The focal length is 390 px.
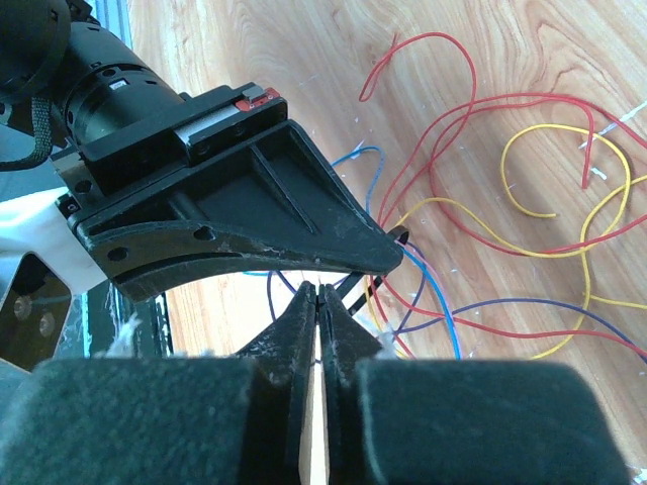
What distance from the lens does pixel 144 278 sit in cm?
16.2

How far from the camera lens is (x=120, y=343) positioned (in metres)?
0.397

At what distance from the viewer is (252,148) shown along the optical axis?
162mm

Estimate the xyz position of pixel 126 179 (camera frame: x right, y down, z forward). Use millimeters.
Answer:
(-74, -23, 150)

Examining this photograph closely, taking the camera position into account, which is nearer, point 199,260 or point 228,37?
point 199,260

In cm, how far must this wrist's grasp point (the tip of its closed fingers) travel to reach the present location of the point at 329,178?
5.3

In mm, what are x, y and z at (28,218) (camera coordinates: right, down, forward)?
(-114, -8, 152)

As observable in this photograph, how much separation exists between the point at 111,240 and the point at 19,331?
0.056 metres

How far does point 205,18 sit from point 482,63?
1.095 feet

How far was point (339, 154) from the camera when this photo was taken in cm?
31.6

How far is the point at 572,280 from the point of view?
0.218 metres

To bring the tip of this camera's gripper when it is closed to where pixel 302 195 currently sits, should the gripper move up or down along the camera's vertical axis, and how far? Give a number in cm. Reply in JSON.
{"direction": "up", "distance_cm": 3.9}

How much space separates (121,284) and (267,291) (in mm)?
168

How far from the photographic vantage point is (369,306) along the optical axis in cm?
27.4

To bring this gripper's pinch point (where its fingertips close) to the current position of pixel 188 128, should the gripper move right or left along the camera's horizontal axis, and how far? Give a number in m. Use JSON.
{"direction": "left", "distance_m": 0.045}

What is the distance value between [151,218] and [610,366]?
23.3 centimetres

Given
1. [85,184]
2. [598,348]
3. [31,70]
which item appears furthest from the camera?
[598,348]

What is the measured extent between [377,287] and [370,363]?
242mm

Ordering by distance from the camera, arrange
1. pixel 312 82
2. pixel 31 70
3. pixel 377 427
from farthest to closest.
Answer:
pixel 312 82 → pixel 31 70 → pixel 377 427

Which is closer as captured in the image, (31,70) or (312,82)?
(31,70)

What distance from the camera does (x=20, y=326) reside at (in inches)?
5.93

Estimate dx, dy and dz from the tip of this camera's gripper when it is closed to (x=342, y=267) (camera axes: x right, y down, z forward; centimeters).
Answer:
(1.5, -0.8, 1.2)

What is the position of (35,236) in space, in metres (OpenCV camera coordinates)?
(-0.113, -0.001, 0.154)

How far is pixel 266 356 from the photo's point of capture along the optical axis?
81mm

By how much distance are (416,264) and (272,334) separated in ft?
0.611

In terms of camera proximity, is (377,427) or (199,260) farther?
(199,260)

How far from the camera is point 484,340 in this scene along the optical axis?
0.233 m
